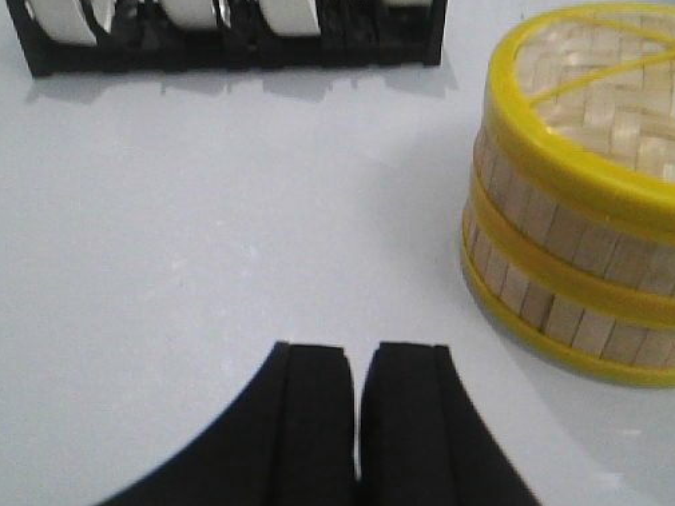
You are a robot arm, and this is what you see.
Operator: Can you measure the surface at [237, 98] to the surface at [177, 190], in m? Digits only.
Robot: 0.140
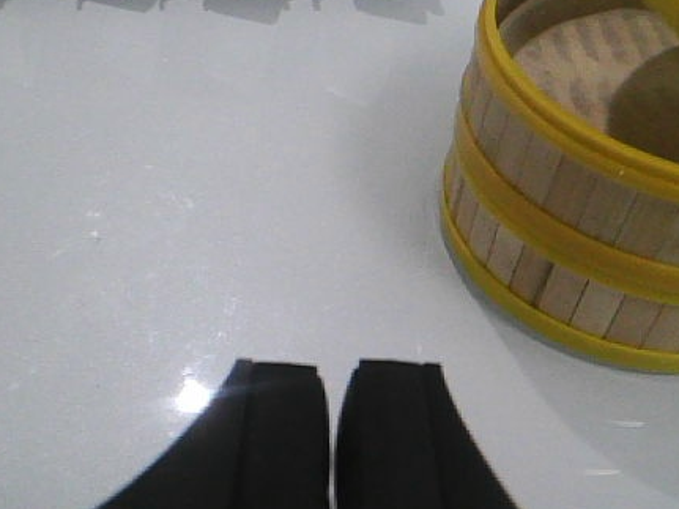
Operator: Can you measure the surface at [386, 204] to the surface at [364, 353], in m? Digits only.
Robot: 0.110
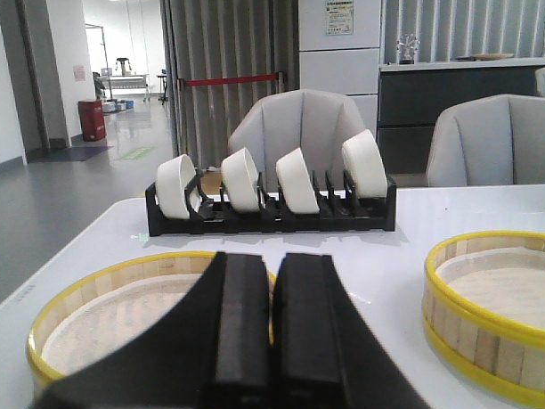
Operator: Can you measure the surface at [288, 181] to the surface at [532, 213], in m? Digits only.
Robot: 0.426
